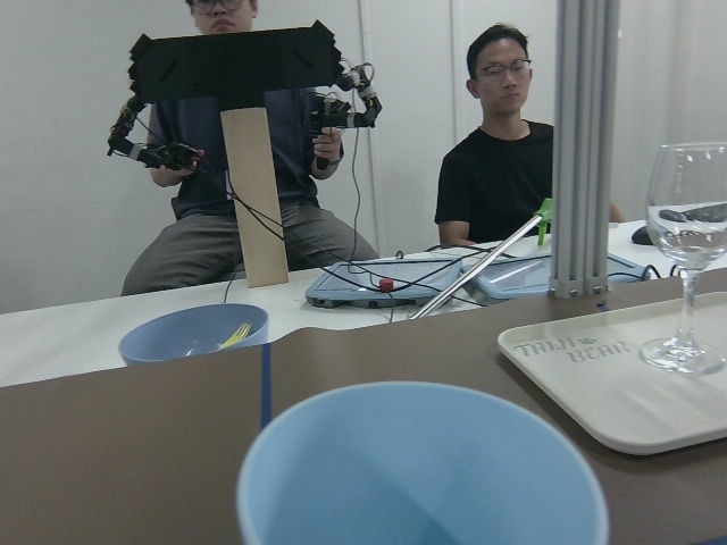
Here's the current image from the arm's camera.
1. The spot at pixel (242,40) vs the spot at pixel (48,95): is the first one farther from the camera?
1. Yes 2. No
2
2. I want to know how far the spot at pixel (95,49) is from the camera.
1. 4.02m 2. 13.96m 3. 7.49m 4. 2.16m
4
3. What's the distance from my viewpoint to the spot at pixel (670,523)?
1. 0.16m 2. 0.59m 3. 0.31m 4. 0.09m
3
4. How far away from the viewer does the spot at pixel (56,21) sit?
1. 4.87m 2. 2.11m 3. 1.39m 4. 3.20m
2
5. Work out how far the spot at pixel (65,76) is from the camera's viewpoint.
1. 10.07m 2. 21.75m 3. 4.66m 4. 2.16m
4
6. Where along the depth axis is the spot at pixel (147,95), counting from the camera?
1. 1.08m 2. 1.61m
1
